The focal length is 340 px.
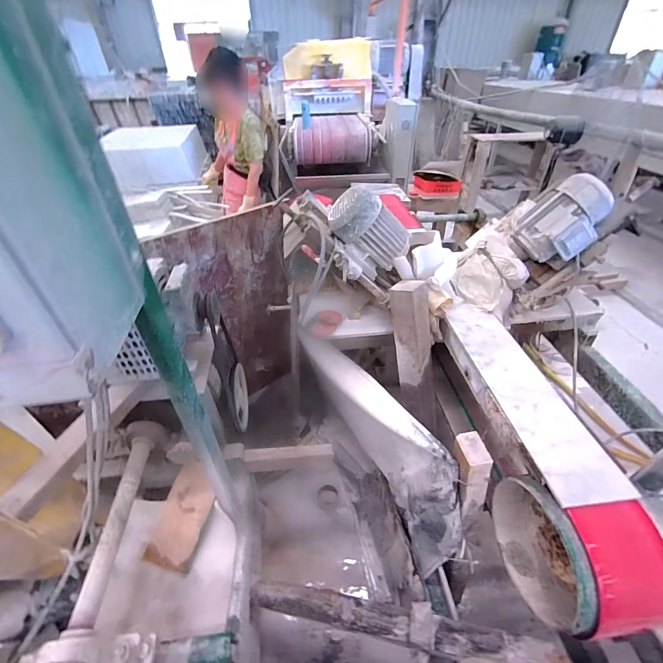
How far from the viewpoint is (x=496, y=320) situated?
1016mm

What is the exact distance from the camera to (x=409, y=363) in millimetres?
1033

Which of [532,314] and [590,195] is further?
[532,314]

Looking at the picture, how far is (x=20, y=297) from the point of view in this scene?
0.259m

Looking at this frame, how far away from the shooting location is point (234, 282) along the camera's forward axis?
1.280m

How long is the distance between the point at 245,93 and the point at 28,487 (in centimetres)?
206.2

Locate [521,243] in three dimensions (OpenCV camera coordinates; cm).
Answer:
(59.2, -27.4, 105.2)

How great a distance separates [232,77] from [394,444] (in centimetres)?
201.9

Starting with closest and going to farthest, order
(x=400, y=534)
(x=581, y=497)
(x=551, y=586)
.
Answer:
1. (x=581, y=497)
2. (x=551, y=586)
3. (x=400, y=534)

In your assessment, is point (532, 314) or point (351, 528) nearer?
point (532, 314)

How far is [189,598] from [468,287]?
111.7 centimetres

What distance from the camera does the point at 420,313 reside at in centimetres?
96.9

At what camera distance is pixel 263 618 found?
1.052 m

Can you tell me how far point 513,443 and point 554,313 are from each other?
648 mm

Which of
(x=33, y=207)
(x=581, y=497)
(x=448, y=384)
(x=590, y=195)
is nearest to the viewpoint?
(x=33, y=207)

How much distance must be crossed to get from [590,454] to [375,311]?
68.3 centimetres

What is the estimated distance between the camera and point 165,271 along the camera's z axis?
807mm

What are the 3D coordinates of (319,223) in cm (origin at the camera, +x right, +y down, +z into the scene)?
(-3.5, -30.4, 94.9)

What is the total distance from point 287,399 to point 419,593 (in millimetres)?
1067

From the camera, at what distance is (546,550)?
0.749m

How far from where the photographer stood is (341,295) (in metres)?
1.236

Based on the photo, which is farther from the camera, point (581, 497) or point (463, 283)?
point (463, 283)

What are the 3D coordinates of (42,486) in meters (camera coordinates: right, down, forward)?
(-0.551, 0.295, 0.646)
